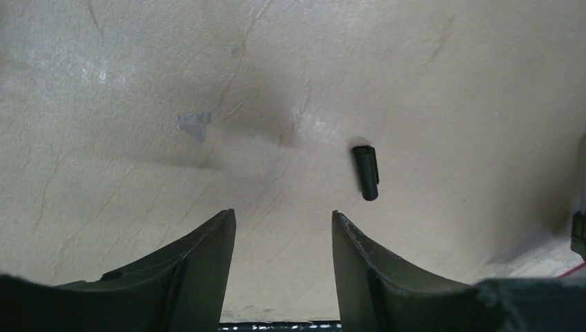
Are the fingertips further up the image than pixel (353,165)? No.
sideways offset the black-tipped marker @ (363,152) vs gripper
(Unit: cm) Right 4.8 centimeters.
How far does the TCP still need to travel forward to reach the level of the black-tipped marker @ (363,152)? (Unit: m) About 0.046 meters.
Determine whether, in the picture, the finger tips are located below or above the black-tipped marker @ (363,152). Below.
